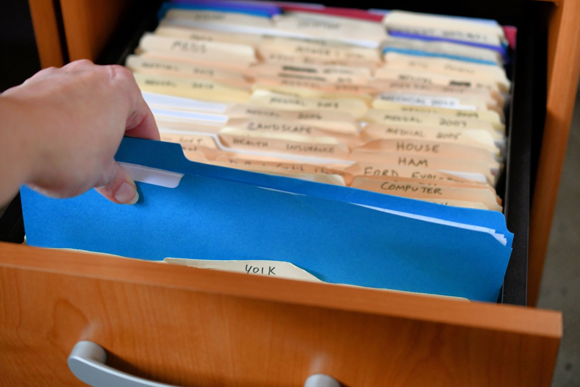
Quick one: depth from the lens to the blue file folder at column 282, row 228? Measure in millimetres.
490 mm
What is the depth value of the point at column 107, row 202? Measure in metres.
0.495 m
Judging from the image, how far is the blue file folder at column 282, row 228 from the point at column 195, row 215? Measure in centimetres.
5.3 cm
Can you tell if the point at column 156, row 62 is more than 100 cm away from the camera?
no
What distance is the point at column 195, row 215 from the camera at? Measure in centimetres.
49.5 cm
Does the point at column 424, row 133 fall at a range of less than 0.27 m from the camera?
no
